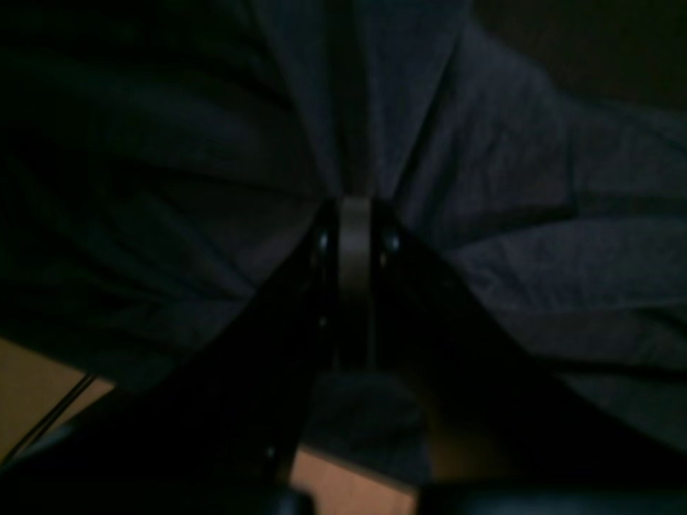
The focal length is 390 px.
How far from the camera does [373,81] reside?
0.165 m

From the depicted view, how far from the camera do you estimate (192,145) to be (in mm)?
185

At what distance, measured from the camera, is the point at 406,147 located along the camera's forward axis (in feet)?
0.551

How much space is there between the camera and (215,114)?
18.0 cm

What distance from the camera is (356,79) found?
16.6cm

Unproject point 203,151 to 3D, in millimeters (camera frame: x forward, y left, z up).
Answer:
(184, 64, 49)

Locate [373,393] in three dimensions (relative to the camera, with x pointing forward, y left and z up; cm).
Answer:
(19.4, -1.5, -6.8)

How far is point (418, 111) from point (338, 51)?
4.2 cm

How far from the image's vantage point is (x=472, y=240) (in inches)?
6.74

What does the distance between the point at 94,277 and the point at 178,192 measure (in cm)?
6.6

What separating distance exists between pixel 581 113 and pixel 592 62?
1.9 cm

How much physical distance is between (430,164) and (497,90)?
0.039 metres

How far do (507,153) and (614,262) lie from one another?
0.217 ft

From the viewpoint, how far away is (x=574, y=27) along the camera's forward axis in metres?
0.147

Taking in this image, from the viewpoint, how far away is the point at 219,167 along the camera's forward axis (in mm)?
185

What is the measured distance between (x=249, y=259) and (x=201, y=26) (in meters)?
0.104

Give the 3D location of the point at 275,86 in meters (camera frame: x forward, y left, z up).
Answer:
(0.172, 0.029, 0.075)

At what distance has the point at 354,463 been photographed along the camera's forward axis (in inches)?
8.04
